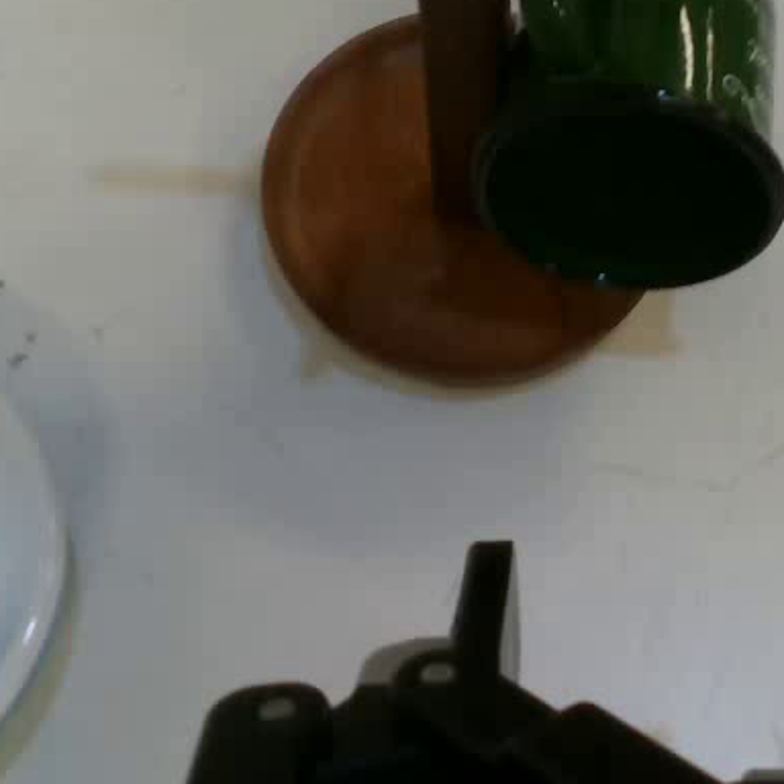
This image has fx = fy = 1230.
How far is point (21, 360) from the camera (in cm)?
43.2
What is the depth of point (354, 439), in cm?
42.5
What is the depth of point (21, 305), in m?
0.440
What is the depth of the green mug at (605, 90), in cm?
34.4
